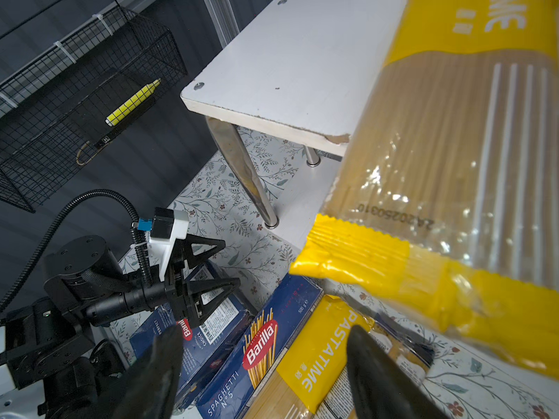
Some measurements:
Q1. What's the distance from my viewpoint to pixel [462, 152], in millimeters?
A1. 99

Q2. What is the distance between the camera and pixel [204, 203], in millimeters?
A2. 634

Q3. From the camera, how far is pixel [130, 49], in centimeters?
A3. 48.5

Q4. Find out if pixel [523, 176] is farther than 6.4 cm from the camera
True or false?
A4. True

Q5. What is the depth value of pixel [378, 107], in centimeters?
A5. 12.8

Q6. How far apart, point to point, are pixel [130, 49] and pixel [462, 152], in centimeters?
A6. 63.4

